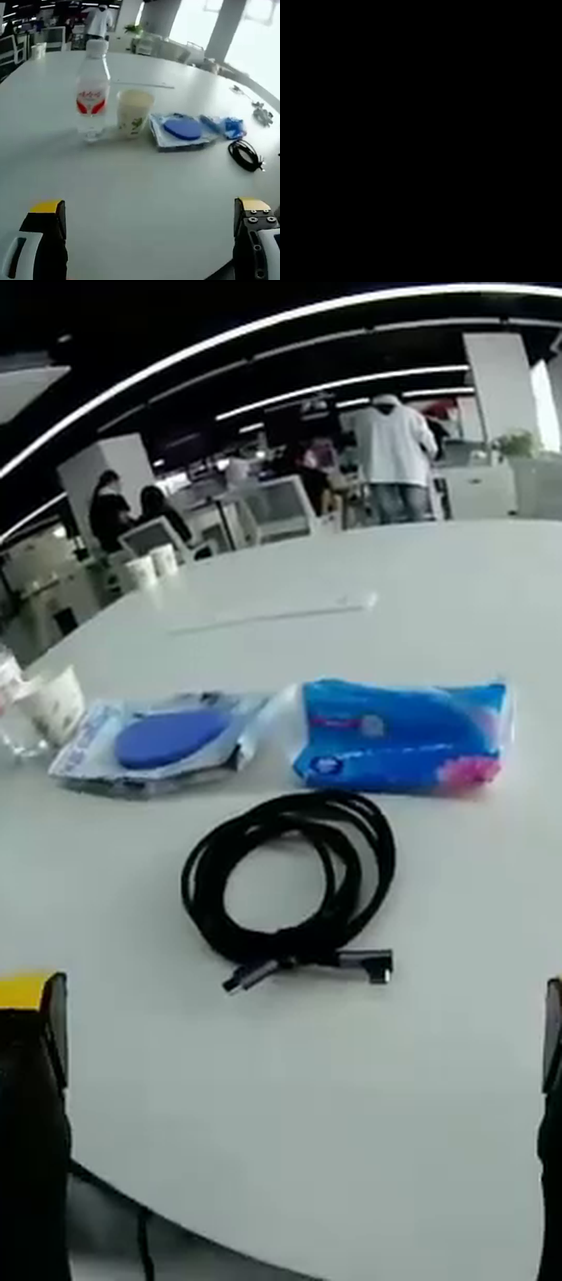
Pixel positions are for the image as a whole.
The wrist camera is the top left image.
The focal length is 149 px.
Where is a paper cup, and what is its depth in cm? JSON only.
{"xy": [134, 111], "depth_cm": 25.0}
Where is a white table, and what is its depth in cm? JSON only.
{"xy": [116, 196], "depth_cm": 20.3}
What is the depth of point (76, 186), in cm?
19.6
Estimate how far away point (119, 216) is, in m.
0.181
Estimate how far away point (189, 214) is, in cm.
20.5
